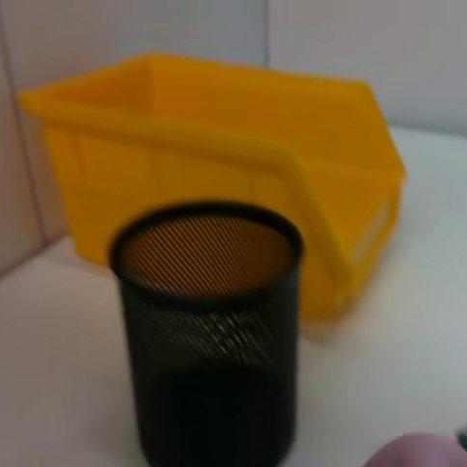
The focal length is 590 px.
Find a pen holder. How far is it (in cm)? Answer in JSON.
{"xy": [211, 332], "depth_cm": 22.4}
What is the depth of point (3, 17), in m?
0.37
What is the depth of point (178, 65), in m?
0.46
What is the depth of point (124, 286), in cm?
22.7
